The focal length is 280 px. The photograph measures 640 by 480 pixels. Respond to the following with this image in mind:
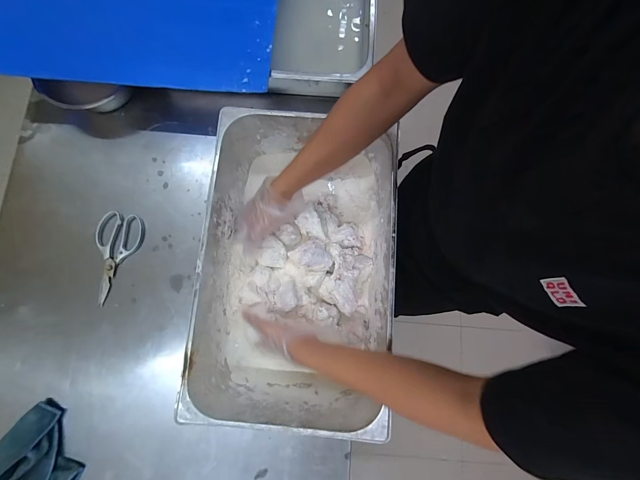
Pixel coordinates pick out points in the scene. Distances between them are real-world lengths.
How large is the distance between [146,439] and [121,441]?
0.048m

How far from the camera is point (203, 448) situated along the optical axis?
22.57 inches

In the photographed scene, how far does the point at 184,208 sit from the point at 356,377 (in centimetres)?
50.0

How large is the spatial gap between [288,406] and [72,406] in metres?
0.452

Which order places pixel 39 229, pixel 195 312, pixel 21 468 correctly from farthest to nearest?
pixel 39 229 > pixel 21 468 > pixel 195 312

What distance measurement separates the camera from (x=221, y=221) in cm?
51.8

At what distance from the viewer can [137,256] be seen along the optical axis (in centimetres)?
61.4

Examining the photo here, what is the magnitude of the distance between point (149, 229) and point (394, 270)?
20.70 inches

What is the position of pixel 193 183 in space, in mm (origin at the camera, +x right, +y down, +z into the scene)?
(-286, -128, 643)

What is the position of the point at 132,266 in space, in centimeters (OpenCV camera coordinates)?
(-40.1, 5.8, 61.1)

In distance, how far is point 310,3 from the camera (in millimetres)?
696

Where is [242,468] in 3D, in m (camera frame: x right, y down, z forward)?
(-0.151, 0.445, 0.555)

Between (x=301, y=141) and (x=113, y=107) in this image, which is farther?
(x=113, y=107)

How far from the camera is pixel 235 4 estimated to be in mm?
622

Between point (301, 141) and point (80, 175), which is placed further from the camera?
point (80, 175)

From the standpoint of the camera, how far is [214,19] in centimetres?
65.7

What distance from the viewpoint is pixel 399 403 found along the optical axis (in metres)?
0.340

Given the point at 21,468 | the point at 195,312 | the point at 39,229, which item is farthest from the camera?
the point at 39,229

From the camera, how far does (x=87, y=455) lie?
557 millimetres

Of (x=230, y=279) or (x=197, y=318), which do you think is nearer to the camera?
(x=197, y=318)

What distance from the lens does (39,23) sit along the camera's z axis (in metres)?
0.596

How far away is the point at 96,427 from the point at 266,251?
493 mm

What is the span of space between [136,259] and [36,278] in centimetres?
20.0
